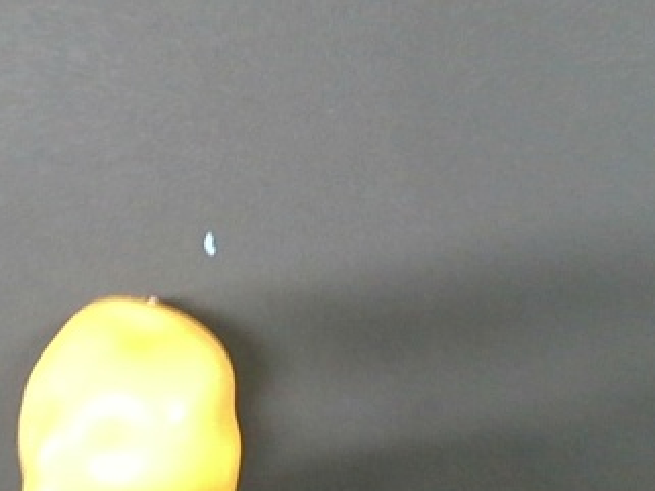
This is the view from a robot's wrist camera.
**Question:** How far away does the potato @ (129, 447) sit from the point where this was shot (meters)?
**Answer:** 0.222 meters, roughly.

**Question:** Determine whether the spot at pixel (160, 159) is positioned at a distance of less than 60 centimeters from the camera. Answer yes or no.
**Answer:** yes

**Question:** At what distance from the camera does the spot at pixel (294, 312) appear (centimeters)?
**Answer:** Roughly 27.2 centimeters.

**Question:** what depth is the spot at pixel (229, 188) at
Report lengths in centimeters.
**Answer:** About 26.6 centimeters from the camera.

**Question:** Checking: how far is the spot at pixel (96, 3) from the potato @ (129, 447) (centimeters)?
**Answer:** Roughly 14.3 centimeters in a straight line.

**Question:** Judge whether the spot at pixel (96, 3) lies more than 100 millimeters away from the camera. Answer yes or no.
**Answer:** yes

